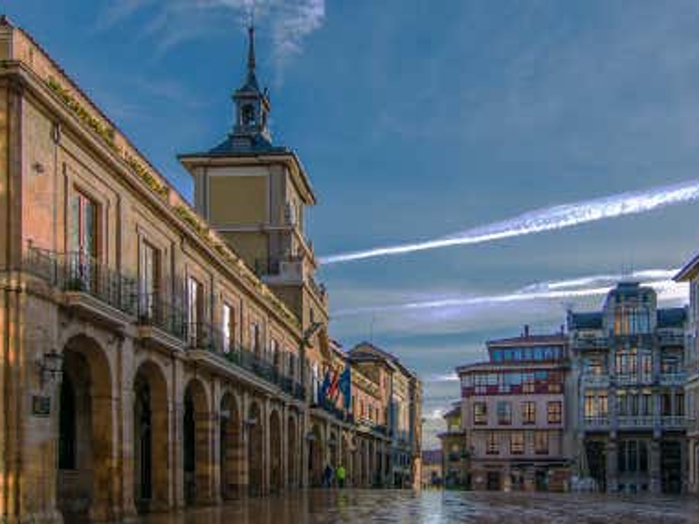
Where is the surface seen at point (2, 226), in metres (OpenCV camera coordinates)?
(-5.97, -0.62, 20.14)

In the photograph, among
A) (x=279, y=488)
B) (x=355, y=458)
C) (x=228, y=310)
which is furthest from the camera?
(x=355, y=458)

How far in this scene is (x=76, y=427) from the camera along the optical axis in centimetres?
2632

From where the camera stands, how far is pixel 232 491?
38592mm

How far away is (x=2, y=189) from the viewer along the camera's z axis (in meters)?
20.2

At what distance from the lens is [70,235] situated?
23214mm

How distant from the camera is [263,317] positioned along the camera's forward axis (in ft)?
151

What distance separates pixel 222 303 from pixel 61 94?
646 inches

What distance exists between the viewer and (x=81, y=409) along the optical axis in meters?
26.4

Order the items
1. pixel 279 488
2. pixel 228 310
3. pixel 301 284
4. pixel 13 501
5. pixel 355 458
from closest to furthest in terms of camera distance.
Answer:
pixel 13 501 → pixel 228 310 → pixel 279 488 → pixel 301 284 → pixel 355 458

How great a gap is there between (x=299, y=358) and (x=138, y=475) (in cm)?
2573

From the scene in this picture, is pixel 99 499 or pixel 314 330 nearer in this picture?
pixel 99 499

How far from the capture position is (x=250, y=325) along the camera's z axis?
42930 mm

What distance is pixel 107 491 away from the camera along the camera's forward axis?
24.8 meters

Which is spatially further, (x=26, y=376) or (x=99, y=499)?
(x=99, y=499)

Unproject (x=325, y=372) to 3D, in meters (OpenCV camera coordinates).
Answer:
(-1.24, 5.81, 60.37)

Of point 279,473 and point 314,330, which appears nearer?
point 279,473

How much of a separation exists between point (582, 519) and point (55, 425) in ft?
42.0

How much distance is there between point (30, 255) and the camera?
20463mm

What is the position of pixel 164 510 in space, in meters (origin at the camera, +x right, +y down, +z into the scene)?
(-4.66, 6.27, 29.27)

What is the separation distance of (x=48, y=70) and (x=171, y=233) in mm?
9188

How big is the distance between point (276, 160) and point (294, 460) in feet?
50.0

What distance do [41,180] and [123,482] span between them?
7.47 m
